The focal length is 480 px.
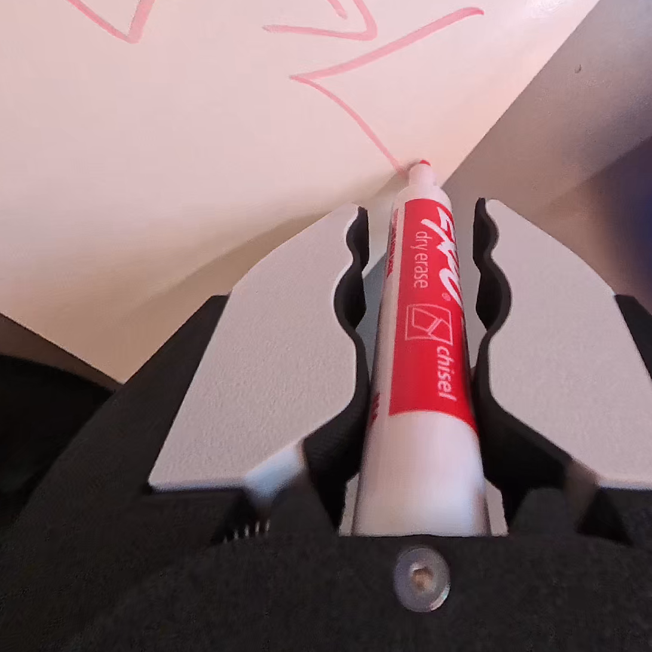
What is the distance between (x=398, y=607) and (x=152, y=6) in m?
0.16

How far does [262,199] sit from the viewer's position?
15.9 centimetres

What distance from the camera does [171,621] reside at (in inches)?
2.21

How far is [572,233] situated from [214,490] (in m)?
0.15

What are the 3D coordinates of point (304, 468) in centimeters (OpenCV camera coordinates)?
(-0.2, 1.8, 7.3)

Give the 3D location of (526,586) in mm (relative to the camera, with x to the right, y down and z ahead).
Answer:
(21, 26, 51)

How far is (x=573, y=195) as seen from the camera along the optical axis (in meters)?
0.15

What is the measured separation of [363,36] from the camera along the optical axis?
13.5cm

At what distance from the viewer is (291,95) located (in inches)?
5.67

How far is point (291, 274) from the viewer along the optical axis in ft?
0.33

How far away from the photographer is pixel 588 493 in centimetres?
6.2

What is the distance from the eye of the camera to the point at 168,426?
0.08 m

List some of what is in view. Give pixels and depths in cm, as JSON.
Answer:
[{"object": "red-and-white marker", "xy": [425, 337], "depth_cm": 8.2}]
